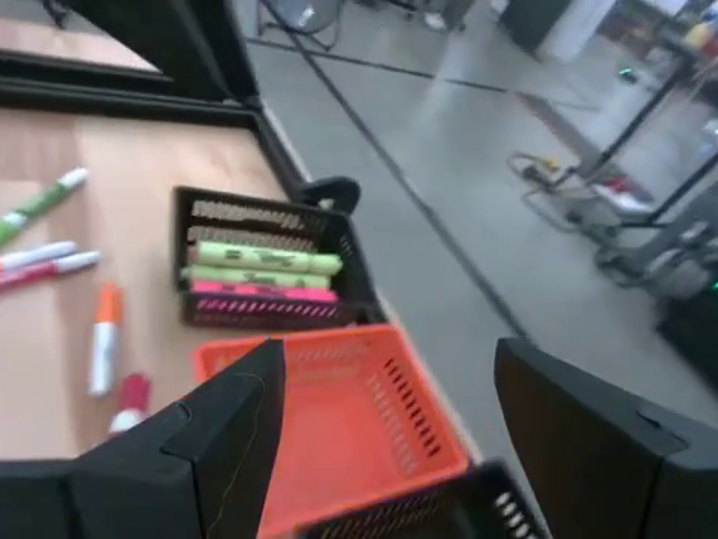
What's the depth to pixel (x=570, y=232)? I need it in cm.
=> Depth: 284.9 cm.
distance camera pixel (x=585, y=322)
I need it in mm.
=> Roughly 2248 mm from the viewpoint.
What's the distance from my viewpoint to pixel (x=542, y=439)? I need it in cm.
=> That's 8.6 cm.
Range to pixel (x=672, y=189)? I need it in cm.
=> 338.9 cm or so.
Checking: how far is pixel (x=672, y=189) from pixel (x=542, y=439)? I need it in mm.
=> That's roughly 3970 mm.
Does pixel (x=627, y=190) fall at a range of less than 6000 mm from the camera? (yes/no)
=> yes
